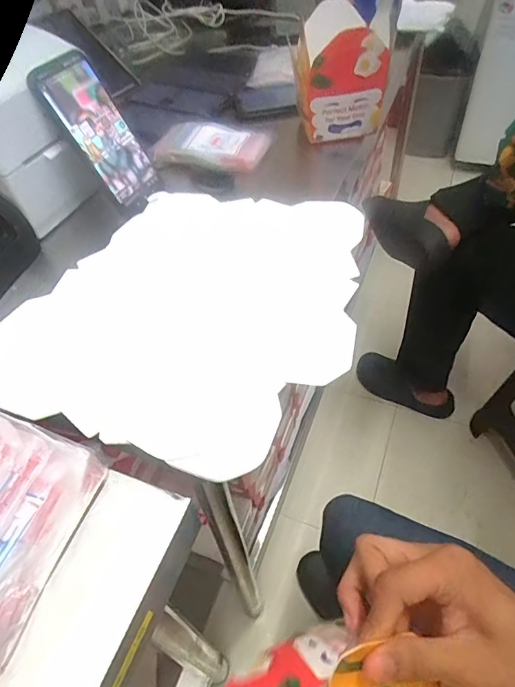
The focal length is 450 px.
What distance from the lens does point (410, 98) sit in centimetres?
119.6

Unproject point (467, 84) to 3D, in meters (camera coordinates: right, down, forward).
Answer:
(0.680, -0.841, 1.470)

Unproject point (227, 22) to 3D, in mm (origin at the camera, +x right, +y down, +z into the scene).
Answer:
(-63, -678, 956)

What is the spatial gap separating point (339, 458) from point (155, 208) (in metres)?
1.001

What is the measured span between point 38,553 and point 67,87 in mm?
431

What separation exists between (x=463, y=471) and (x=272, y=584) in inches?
24.14

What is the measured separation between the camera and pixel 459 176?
203.3 cm

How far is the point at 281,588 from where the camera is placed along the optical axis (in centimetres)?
106.9

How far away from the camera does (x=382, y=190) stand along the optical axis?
58.46 inches

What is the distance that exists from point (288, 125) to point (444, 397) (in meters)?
0.867

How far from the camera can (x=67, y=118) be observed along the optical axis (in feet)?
1.501

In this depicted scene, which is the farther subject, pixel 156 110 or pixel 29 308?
pixel 156 110

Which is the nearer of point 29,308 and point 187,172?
point 29,308

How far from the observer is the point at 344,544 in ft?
2.108

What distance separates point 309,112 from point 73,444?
477mm

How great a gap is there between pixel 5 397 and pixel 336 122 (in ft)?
1.608

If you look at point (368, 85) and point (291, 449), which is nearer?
point (368, 85)

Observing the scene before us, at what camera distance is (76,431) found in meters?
0.338

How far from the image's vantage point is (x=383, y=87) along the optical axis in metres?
0.555

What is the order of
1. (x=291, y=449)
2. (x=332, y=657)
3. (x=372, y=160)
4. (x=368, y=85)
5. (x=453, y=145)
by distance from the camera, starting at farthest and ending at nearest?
(x=453, y=145)
(x=372, y=160)
(x=291, y=449)
(x=368, y=85)
(x=332, y=657)

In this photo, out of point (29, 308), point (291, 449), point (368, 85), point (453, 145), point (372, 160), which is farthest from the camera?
point (453, 145)

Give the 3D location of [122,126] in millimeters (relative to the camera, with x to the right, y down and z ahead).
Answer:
(-151, -242, 506)

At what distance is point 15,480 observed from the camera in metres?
0.289
